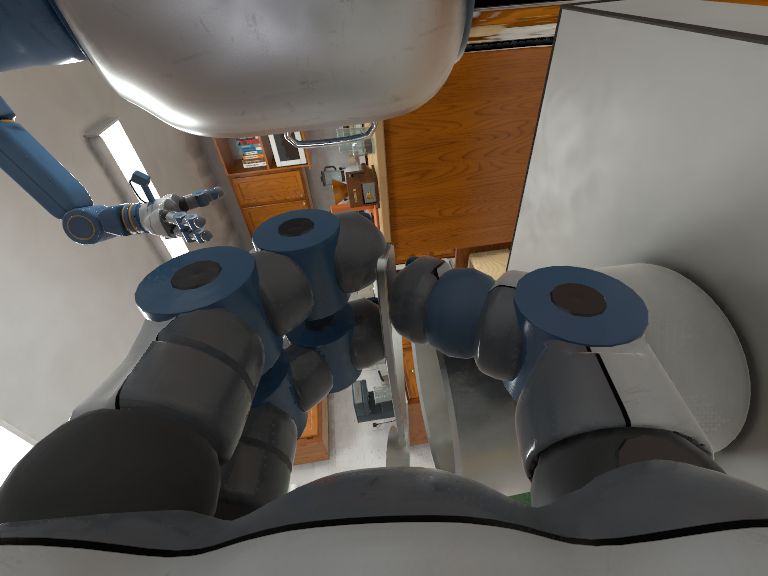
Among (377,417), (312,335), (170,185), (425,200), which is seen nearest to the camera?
(312,335)

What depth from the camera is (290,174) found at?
3444 millimetres

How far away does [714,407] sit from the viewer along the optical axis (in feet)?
0.36

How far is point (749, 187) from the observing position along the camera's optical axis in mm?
105

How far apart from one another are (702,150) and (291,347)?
144 millimetres

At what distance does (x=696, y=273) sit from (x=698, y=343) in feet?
0.10

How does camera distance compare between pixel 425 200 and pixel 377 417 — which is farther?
pixel 377 417

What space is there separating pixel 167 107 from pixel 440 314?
29.3cm

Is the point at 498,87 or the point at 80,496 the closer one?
the point at 80,496

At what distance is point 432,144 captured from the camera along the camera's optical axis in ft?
4.58

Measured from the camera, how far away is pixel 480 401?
104 mm

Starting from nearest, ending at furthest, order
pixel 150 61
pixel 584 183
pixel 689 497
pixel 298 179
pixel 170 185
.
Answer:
pixel 689 497, pixel 584 183, pixel 150 61, pixel 170 185, pixel 298 179

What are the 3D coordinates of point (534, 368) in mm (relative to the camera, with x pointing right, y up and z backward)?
(29, -16, -70)

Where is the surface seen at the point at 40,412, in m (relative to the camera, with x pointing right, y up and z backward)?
(-1.395, -0.506, -1.460)

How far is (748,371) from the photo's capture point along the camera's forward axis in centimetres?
11.0

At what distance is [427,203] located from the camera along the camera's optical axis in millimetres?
1566

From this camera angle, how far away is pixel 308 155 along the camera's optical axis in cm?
326.9

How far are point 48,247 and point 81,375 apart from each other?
603 millimetres

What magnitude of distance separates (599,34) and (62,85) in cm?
257.6

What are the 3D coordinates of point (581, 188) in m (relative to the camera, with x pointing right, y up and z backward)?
(0.100, 0.050, -0.182)

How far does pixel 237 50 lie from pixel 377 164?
1.21m

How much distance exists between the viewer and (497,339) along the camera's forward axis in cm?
8.0

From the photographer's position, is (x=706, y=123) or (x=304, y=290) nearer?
(x=304, y=290)
